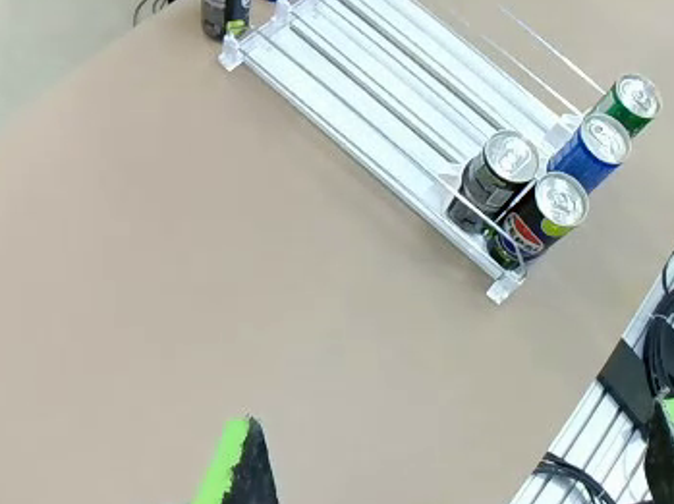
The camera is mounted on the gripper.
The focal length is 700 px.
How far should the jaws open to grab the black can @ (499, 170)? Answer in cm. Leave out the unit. 5.1
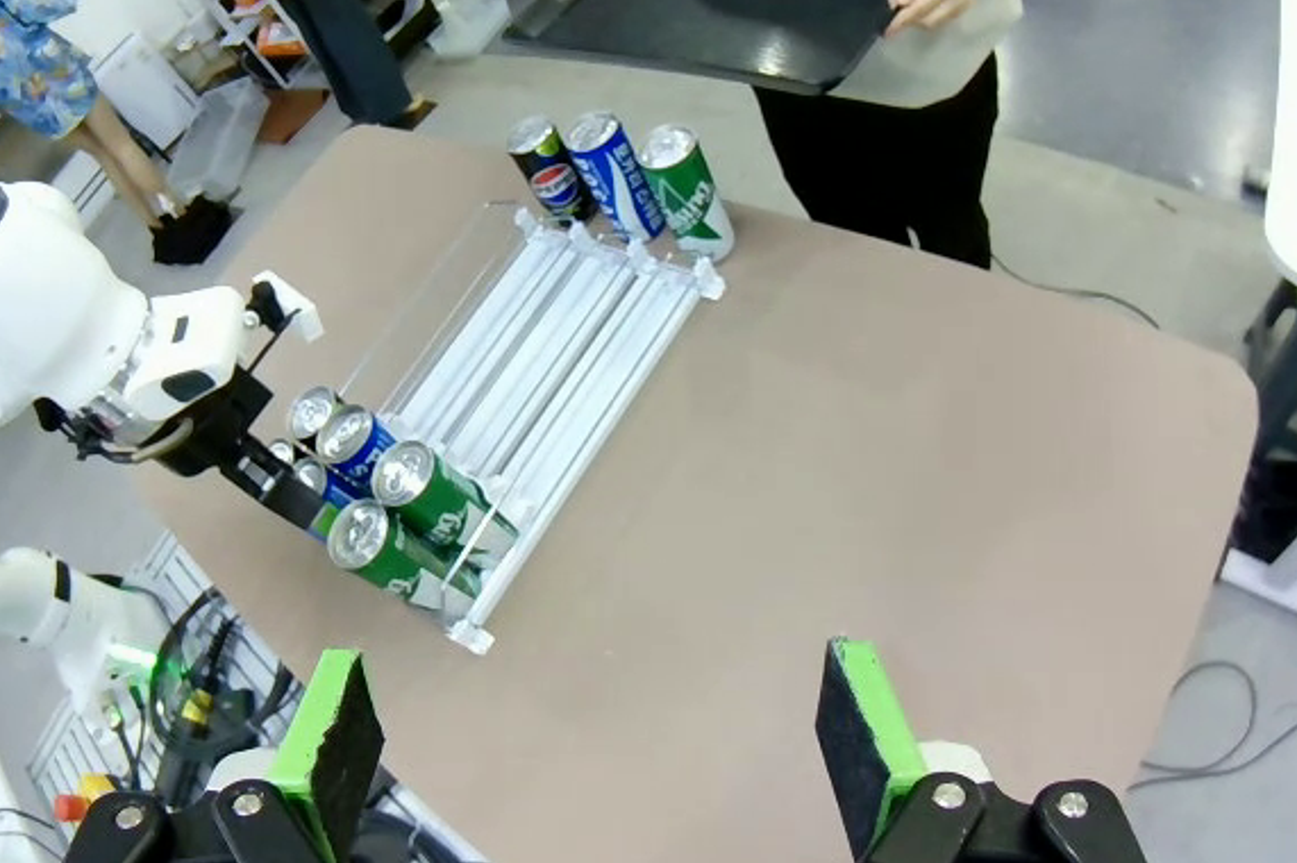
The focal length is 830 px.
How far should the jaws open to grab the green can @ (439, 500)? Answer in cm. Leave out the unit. 5.3
